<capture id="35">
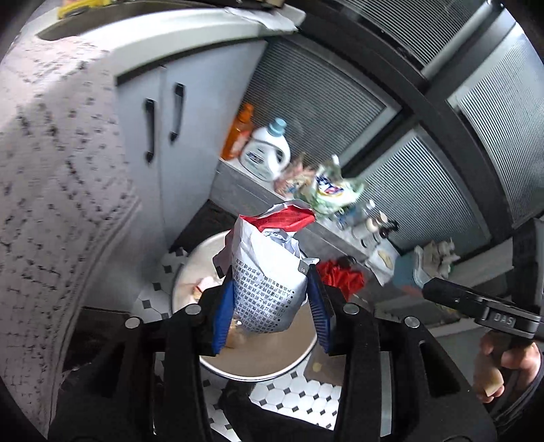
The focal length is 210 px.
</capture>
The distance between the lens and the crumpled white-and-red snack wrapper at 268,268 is 109mm.
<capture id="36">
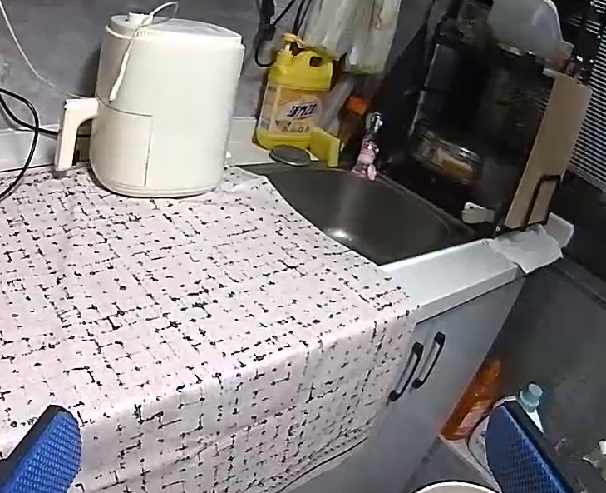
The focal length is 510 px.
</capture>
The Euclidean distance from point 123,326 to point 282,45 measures 705mm.
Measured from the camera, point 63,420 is 100mm away.
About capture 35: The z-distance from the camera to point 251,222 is 124mm.
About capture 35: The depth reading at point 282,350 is 312mm.
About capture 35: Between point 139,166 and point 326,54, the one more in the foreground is point 139,166.
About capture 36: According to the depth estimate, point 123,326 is 499mm from the camera.
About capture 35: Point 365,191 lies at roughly 781mm from the camera.
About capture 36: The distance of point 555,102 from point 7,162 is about 942mm.
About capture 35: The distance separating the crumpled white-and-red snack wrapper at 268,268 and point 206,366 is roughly 218mm.
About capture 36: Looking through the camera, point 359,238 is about 1074mm away.
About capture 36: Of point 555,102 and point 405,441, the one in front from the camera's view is point 555,102.
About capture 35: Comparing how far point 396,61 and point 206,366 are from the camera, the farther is point 396,61.
